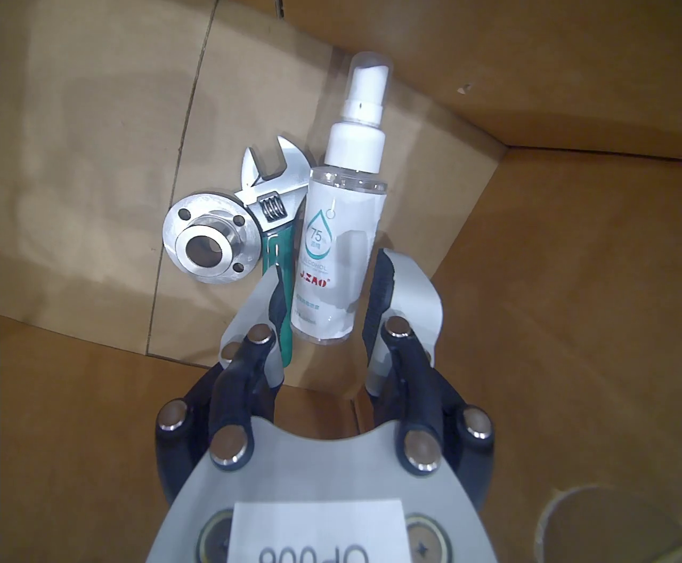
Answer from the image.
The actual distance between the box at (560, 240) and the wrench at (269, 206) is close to 5.7 inches.
